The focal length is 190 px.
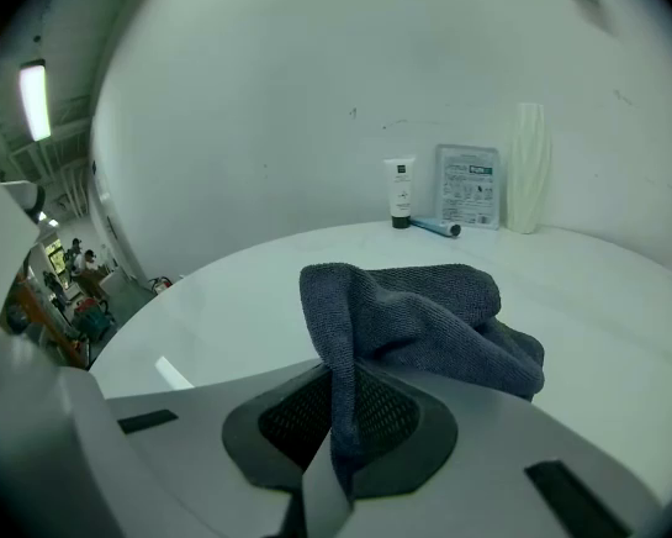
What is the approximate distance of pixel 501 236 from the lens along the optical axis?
22.9 cm

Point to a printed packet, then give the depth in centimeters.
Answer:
(465, 186), 26.1 centimeters

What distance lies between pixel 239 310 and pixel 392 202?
0.27 m

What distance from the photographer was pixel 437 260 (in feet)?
0.67

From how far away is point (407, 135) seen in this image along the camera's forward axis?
0.28 m

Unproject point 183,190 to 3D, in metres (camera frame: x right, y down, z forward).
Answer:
(-0.611, -0.308, 0.595)

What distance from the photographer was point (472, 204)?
0.854ft

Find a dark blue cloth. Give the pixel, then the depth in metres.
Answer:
(426, 315), 0.098 metres

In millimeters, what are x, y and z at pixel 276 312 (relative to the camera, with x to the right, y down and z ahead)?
(-58, 43, 175)

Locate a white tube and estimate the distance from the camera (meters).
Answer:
(397, 194), 0.275 meters

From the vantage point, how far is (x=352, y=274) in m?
0.11

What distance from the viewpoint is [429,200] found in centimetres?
31.0

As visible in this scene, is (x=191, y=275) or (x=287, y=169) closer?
(x=191, y=275)

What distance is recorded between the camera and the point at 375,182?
1.129ft

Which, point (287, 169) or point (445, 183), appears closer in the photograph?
point (445, 183)

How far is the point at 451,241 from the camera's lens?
239 millimetres

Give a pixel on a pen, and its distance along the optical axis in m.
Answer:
(435, 223), 0.263 m

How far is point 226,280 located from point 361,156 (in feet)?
1.07

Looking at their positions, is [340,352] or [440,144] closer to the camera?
[340,352]

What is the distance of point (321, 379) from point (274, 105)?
506 millimetres

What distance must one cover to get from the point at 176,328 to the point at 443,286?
0.873 ft

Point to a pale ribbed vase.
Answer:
(527, 168)
